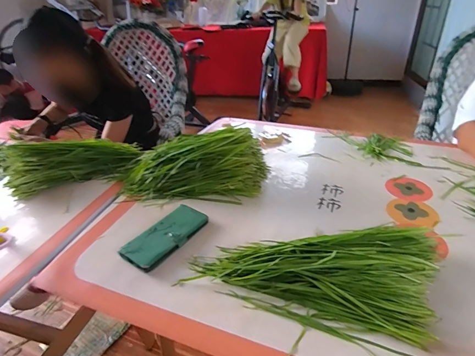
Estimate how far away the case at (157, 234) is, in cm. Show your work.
Edges: (130, 263), (197, 210)
True size ≈ 15.9 cm
Size in pixels = √((197 - 130)² + (263 - 210)²) = 85 px
Focal length ≈ 310 px
Depth = focal length · true size / size in pixels = 310 · 15.9 / 85 = 58.0 cm
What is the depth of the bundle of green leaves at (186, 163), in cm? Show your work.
Edges: (123, 181), (267, 176)
True size ≈ 33.1 cm
Size in pixels = √((267 - 123)² + (181 - 176)²) = 144 px
Depth = focal length · true size / size in pixels = 310 · 33.1 / 144 = 71.3 cm
